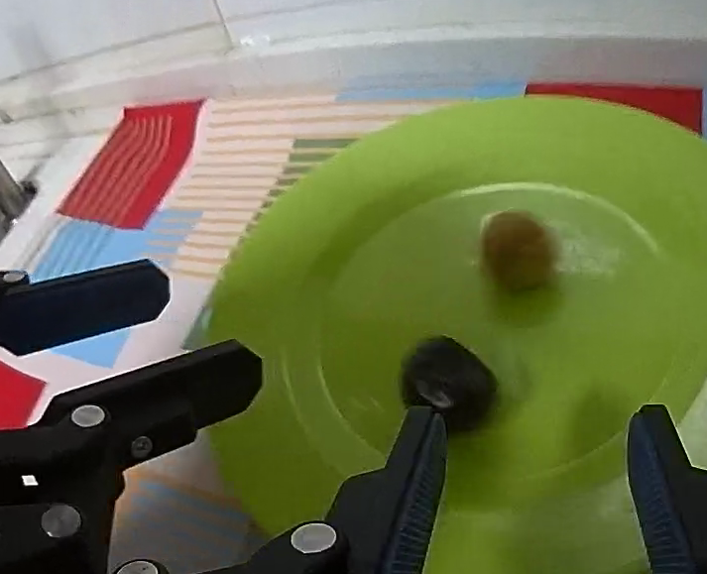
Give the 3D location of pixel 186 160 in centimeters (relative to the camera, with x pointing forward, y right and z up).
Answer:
(36.0, -10.5, 7.4)

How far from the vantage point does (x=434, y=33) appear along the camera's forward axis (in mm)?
289

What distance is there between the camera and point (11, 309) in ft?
0.487

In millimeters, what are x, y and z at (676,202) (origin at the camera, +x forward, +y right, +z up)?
(204, 120, 32)

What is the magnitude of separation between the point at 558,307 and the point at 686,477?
0.412 feet

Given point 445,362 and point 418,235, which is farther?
point 418,235

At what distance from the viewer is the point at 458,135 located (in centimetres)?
26.5

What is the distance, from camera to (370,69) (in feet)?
1.028

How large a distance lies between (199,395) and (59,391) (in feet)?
0.605

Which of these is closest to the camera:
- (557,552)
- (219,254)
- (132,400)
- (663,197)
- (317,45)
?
(132,400)

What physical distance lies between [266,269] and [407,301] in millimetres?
61

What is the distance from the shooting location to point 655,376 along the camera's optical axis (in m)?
0.172

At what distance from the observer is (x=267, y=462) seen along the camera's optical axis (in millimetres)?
195

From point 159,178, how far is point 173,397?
0.855 ft

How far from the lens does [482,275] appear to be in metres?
0.225

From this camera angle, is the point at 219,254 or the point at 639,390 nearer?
the point at 639,390

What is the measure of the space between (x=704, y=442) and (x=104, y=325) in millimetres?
175

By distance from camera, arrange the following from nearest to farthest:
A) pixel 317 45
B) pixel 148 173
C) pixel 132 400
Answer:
pixel 132 400 < pixel 317 45 < pixel 148 173

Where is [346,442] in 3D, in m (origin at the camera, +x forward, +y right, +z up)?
(0.199, -0.004, -0.051)

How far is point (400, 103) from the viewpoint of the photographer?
11.79 inches

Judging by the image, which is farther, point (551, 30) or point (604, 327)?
point (551, 30)

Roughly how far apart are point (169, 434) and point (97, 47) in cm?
38.3

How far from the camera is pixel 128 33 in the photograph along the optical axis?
1.262 ft
